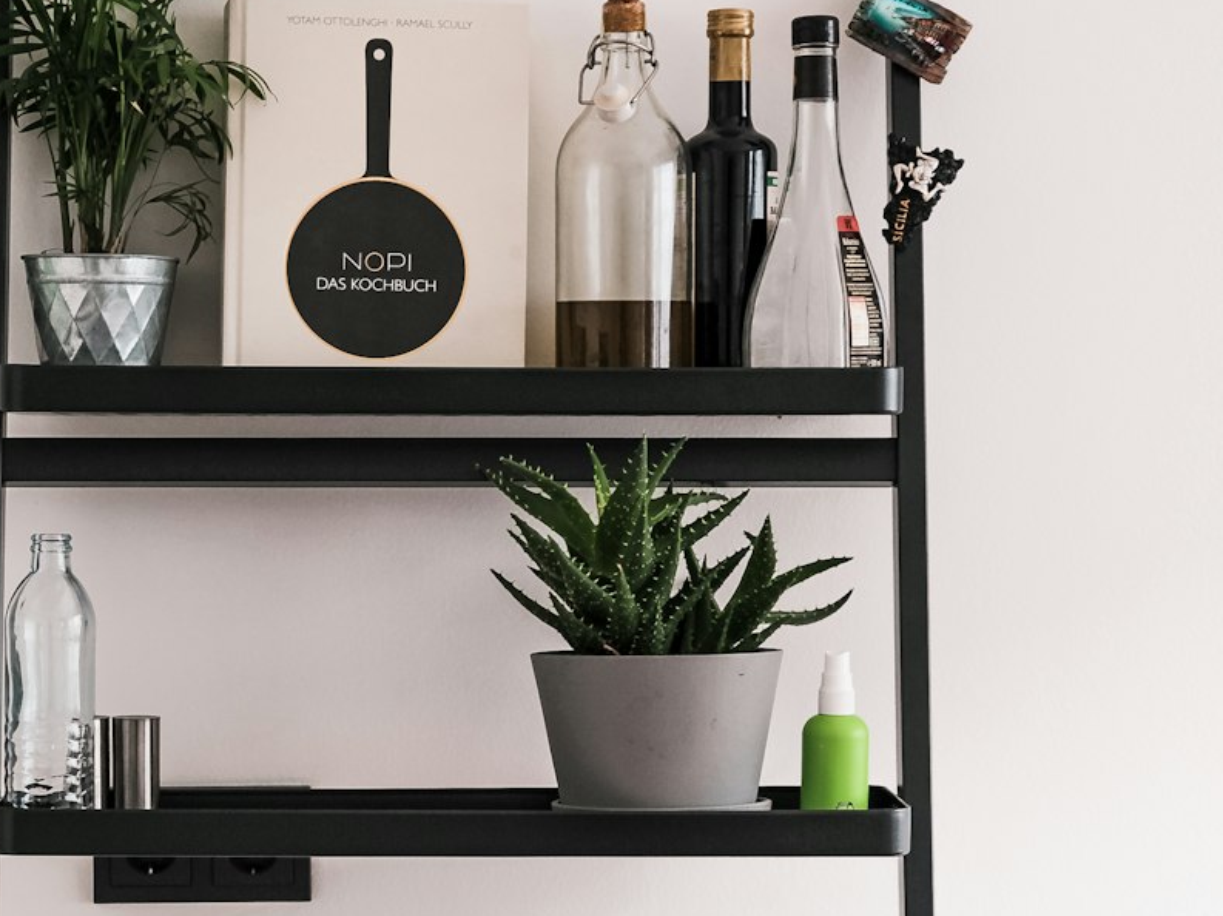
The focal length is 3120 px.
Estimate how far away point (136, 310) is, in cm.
208.2
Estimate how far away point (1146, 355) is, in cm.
222.6
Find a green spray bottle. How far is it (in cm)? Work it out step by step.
Pixel: (835, 745)
Opposite edges: (833, 807), (842, 649)
Size in the image = √((842 - 833)² + (807 - 649)²) = 158 px
Real size ≈ 10.3 cm
Depth = focal length × real size / size in the image = 3120 × 10.3 / 158 = 203.4 cm
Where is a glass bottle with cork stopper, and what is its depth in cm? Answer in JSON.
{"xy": [620, 205], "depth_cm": 208.5}
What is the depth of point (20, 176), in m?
2.187
